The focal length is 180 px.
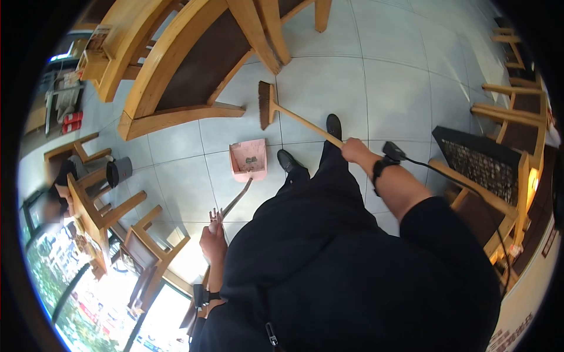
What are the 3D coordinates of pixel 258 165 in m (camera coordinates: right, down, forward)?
(-0.229, -0.164, 1.221)

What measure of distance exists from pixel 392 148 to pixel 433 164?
1355 mm

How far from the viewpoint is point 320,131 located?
71.9cm

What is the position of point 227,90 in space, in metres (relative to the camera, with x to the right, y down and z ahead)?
(-0.445, -0.682, 1.044)

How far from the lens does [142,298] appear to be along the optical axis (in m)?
0.835

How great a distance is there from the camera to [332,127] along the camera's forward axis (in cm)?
110.9

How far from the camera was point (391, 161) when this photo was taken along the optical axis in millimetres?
367

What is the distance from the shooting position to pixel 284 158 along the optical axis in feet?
4.046

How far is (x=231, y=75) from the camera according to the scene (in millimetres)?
615

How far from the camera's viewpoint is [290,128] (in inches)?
46.43

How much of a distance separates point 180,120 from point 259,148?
724 mm

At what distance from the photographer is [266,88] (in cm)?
104.8

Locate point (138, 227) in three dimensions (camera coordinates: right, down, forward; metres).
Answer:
(-1.344, 0.331, 1.124)

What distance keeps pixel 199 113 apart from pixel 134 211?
177.1 centimetres

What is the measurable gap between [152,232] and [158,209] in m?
0.555

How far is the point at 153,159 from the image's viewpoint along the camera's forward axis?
4.208 feet

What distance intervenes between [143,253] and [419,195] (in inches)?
78.46
